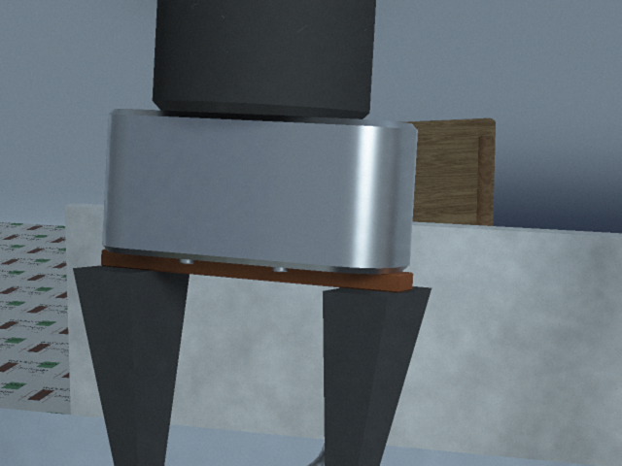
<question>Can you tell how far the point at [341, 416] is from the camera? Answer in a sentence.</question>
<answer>I'd say 0.48 metres.</answer>
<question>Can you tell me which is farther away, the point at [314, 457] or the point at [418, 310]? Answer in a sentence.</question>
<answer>I think the point at [314, 457].</answer>
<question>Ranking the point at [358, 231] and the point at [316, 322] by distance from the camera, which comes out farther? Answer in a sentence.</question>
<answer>The more distant is the point at [316, 322].</answer>
